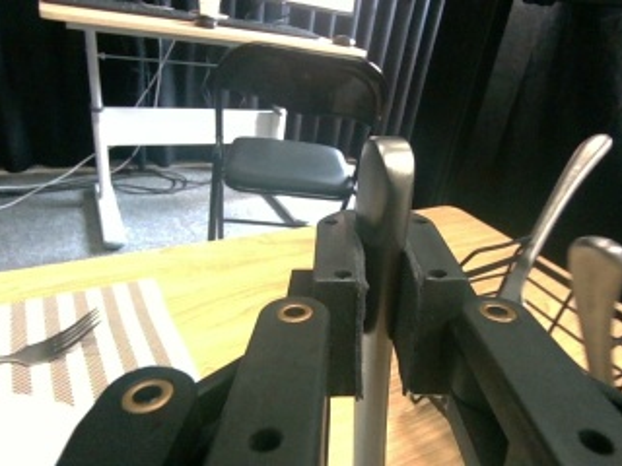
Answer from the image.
**Depth estimate for pixel (473, 45), please.
A. 2.0 ft
B. 3.0 ft
C. 1.4 ft
D. 4.3 ft**
D

**what is distance of pixel (449, 154) to the camera
A. 11.4 ft
B. 4.8 ft
C. 7.4 ft**
B

**Distance of pixel (300, 156) from the lens?
A. 6.1 ft
B. 4.4 ft**
B

